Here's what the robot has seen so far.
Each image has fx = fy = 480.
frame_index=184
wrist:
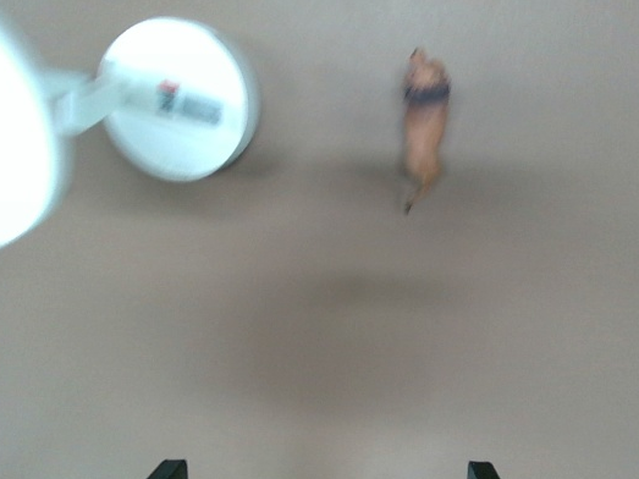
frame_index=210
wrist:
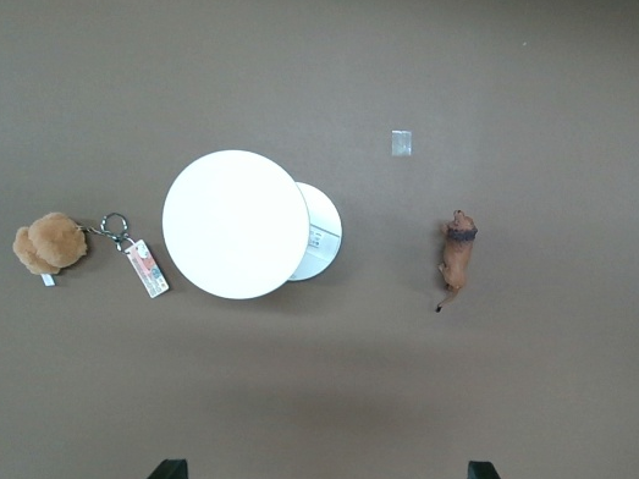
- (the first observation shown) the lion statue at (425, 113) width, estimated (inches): 1.2
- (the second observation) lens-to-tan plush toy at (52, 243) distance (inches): 21.4
